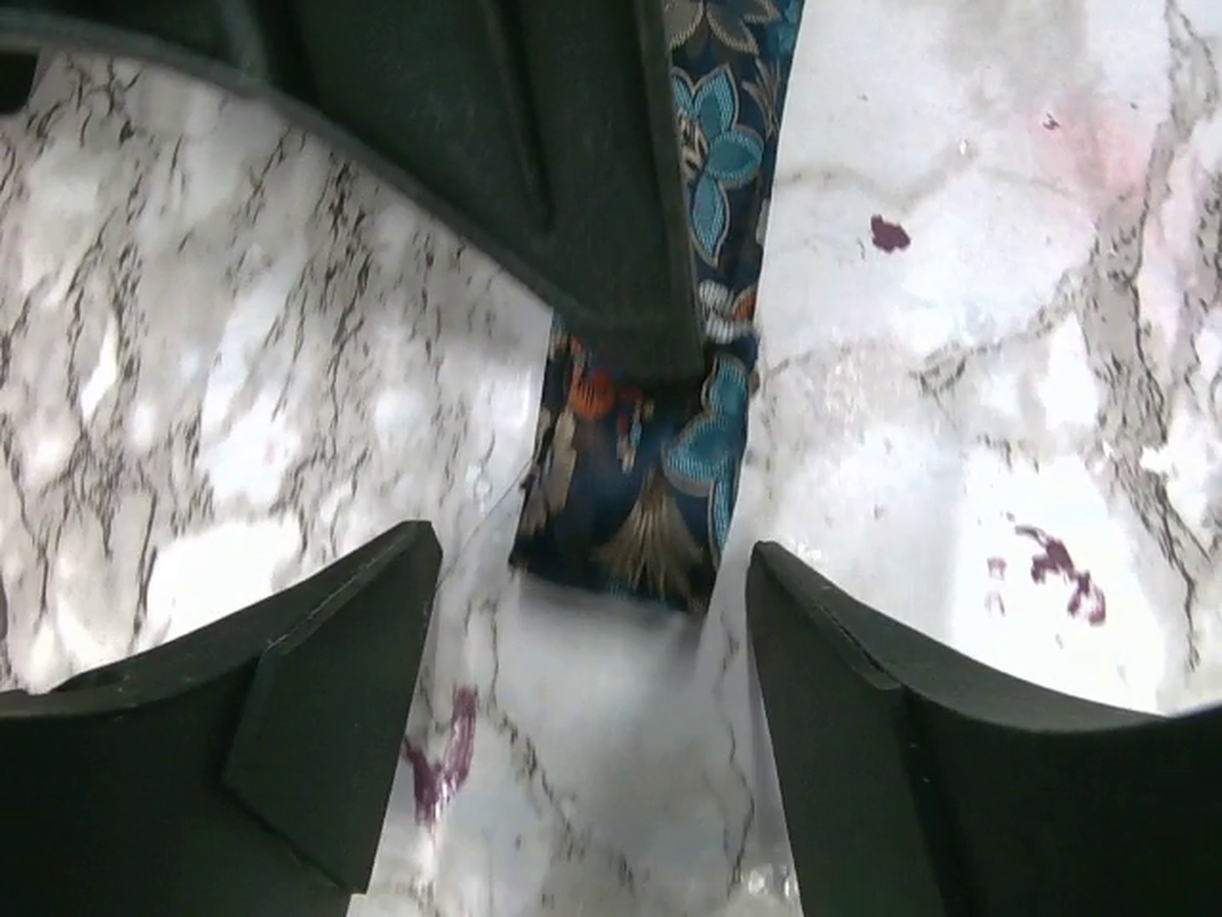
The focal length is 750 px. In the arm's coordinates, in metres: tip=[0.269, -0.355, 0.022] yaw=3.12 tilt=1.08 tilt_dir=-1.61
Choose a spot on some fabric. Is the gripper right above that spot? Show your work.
Fabric: pixel (634, 469)
Spot straight below the gripper: (584, 561)
Gap right in the image ≈ 0.010 m
Gap up in the image ≈ 0.015 m
Image right, in the arm's axes = (cos(yaw), sin(yaw)) = (cos(3.12), sin(3.12)) = (-1.000, 0.022)
Image up, in the arm's axes = (-sin(yaw), cos(yaw)) = (-0.022, -1.000)
Move = gap right · image right + gap up · image up = 0.010 · (-1.000, 0.022) + 0.015 · (-0.022, -1.000) = (-0.010, -0.015) m
Target = tip + move = (0.269, -0.355) + (-0.010, -0.015) = (0.259, -0.370) m
Distance to move = √((-0.010)² + (-0.015)²) = 0.018 m
Lined up (within 0.02 m)? 0.018 < 0.02, so yes
